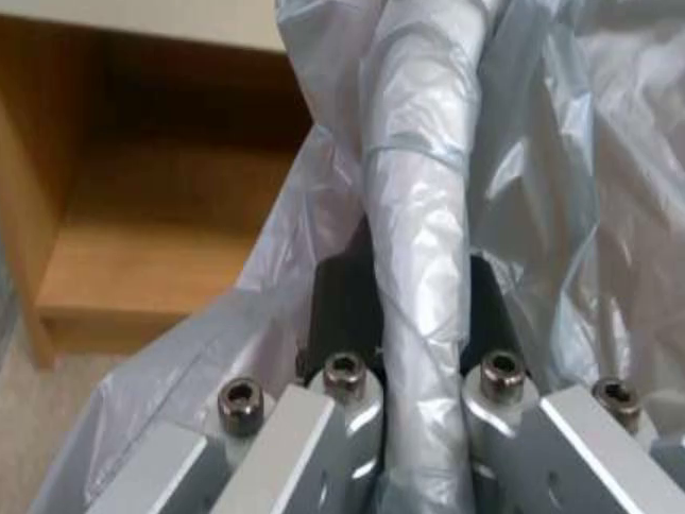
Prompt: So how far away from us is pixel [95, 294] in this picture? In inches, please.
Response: 18.2 in

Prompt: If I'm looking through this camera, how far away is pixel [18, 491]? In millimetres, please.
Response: 428 mm

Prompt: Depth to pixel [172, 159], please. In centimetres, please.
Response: 57.6 cm

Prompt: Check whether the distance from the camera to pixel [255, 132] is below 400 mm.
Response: no

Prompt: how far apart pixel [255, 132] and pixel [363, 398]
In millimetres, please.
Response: 562 mm

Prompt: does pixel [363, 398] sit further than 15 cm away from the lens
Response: no

